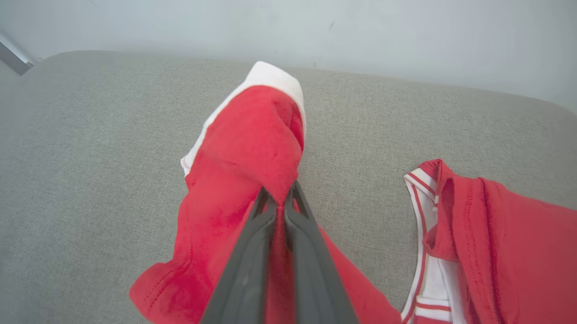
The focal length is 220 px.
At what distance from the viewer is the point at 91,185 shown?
0.255 metres

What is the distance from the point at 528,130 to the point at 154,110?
20.45 inches

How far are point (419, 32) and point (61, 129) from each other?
1.968 feet

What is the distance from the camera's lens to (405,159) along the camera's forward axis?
0.256 meters

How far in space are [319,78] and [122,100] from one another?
11.88 inches

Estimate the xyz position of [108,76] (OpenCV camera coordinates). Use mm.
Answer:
(-309, -148, 369)

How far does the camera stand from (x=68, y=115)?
320 mm

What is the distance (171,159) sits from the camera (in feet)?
0.870

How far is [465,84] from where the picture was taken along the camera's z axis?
1.467 feet

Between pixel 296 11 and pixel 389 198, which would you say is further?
pixel 296 11

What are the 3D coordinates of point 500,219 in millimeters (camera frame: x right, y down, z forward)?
(174, 47, 174)

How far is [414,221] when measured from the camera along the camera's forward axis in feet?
0.723

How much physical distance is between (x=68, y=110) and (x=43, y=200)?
0.153m

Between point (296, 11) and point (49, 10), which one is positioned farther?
point (49, 10)

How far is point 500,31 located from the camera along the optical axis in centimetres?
35.0

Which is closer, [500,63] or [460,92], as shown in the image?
[460,92]

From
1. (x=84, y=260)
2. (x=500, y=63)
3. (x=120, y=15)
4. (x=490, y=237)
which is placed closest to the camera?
(x=490, y=237)

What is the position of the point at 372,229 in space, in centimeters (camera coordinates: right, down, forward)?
(8.4, 6.7, 21.8)

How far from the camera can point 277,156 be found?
0.094m

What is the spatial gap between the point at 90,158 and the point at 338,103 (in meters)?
0.333

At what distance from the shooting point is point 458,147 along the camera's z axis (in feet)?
0.873

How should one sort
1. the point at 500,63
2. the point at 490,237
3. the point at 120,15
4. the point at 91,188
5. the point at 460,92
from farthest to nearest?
the point at 120,15 > the point at 500,63 > the point at 460,92 > the point at 91,188 > the point at 490,237

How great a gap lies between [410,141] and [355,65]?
27.7cm
